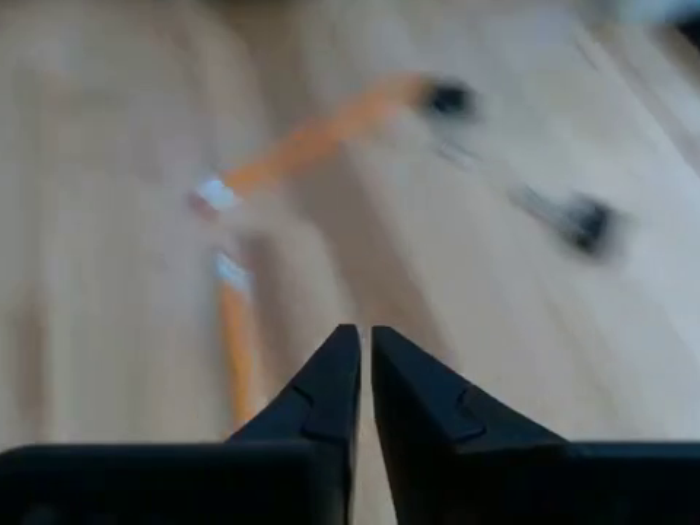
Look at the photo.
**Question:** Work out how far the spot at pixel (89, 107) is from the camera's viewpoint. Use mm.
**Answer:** about 263 millimeters

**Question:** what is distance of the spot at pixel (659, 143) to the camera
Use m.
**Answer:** about 0.342 meters

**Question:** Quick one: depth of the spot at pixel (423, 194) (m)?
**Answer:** about 0.277 meters

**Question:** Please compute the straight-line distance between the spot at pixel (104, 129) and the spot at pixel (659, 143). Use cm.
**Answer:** about 36.4 centimeters

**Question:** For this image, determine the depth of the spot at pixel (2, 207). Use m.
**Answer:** about 0.222 meters

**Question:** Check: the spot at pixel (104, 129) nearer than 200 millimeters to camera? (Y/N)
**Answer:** N

